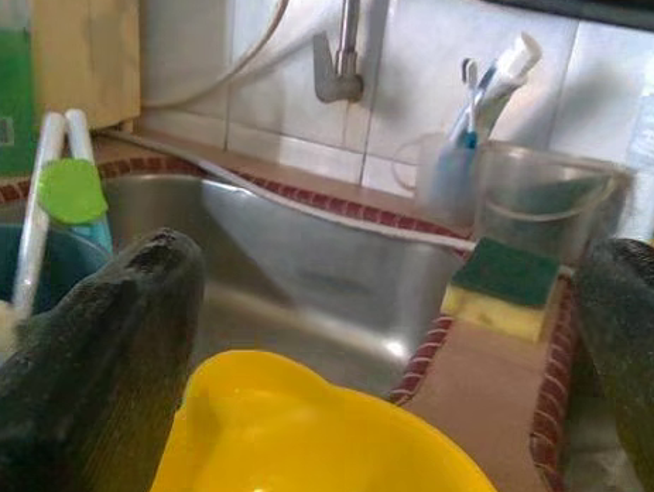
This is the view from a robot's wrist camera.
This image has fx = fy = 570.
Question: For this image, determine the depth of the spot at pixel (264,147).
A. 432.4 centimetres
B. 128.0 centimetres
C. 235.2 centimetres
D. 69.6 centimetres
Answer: D

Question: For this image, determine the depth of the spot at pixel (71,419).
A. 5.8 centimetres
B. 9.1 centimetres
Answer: A

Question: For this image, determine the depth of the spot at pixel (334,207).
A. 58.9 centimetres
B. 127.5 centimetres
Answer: A

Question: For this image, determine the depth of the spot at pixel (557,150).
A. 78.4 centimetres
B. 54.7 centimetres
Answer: B

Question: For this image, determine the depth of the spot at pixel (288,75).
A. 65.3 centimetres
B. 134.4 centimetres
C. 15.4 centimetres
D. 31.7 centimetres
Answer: A

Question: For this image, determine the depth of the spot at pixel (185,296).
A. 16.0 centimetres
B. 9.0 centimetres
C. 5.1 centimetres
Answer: B

